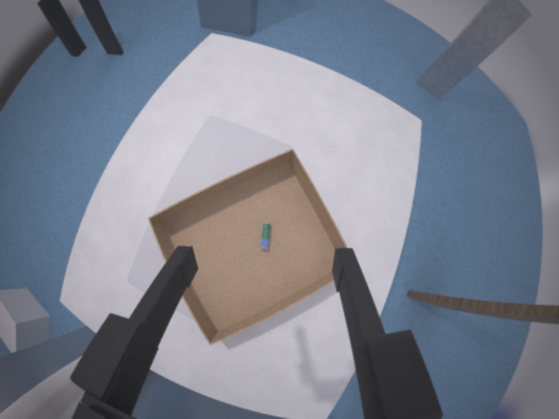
depth to point <196, 301> = 38.2 cm
point <379, 183> depth value = 49.5 cm
the battery seen at <265, 236> depth estimate = 41.9 cm
farther from lens, point <54, 218> or the bin seen at <234, 239> = point <54, 218>
point <127, 71> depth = 140.4 cm
